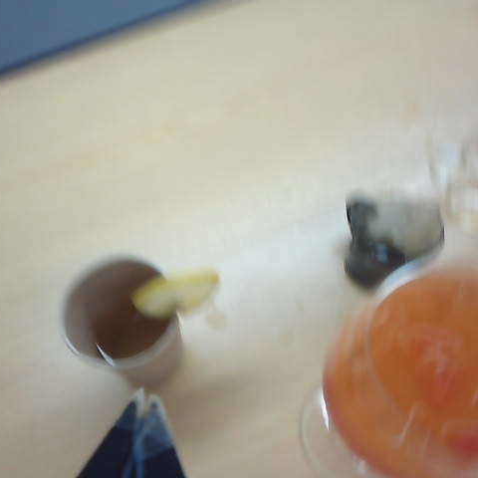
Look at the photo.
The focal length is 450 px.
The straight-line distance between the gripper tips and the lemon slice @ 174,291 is 6.6 inches.
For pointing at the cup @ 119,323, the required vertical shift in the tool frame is down.
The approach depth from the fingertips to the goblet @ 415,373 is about 1.7 inches.
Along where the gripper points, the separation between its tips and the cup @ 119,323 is 8.2 inches.
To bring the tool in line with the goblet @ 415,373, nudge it right.
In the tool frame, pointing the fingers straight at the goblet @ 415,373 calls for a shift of 3.3 inches to the right and 1.1 inches down.
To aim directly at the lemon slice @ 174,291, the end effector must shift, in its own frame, down.
